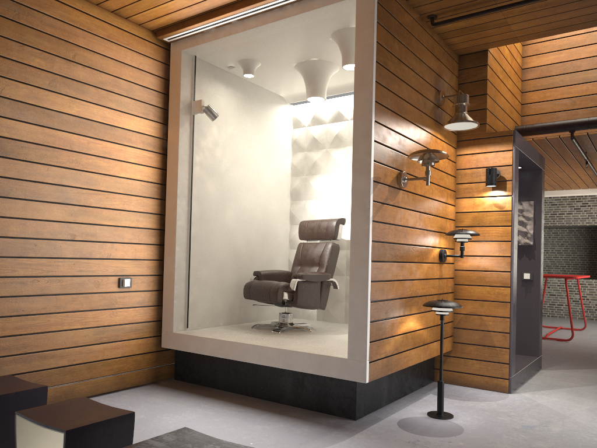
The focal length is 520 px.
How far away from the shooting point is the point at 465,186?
477cm

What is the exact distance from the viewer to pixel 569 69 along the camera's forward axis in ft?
18.3

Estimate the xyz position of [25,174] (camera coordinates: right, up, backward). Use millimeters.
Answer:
(-1894, 522, -3588)

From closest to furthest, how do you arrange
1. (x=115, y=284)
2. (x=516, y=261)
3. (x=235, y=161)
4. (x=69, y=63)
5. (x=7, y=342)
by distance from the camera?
(x=7, y=342)
(x=69, y=63)
(x=115, y=284)
(x=516, y=261)
(x=235, y=161)

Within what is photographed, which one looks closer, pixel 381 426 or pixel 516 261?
pixel 381 426

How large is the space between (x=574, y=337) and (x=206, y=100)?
688cm

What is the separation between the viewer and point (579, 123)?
205 inches

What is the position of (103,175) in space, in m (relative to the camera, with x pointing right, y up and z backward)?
(-1.54, 0.58, -4.09)

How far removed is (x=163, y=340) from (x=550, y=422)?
3130 millimetres

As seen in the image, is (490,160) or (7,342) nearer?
(7,342)

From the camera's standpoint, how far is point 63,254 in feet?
12.5

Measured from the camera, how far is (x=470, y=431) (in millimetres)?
3467

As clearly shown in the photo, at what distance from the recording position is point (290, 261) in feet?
19.0

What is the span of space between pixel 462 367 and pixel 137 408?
285cm

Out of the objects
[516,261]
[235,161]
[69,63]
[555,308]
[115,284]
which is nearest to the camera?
[69,63]

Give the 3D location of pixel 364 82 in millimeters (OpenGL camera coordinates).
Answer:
(443, 1119, -3455)

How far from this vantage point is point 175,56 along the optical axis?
14.9ft

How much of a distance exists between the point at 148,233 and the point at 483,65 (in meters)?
3.36

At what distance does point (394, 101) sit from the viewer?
3702 millimetres

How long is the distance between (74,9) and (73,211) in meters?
1.53

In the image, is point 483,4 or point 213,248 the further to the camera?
point 213,248

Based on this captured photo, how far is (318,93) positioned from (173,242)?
6.19 feet

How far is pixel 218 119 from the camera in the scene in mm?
4888
